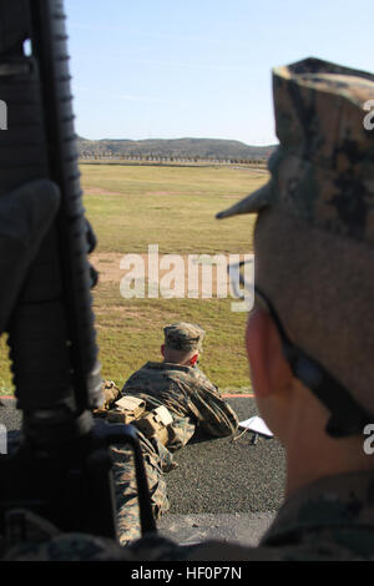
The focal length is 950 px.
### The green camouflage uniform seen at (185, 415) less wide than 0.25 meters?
nope

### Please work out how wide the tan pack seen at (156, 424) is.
0.16 meters

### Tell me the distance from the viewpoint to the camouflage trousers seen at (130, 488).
4.02 meters

